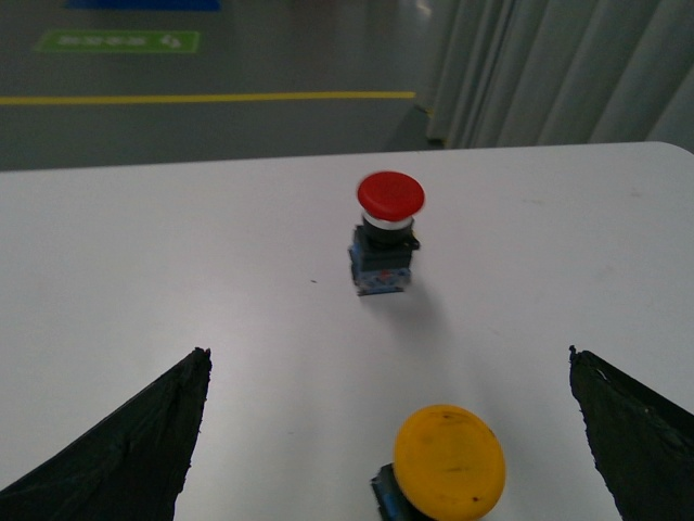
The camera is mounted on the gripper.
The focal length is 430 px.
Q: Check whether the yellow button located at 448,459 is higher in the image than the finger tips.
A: no
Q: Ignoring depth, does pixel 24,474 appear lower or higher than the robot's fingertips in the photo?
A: lower
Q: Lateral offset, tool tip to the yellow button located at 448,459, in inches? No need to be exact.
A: 1 in to the right
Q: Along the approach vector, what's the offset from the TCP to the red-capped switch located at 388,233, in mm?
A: ~144 mm
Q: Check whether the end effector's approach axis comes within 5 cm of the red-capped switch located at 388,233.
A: yes
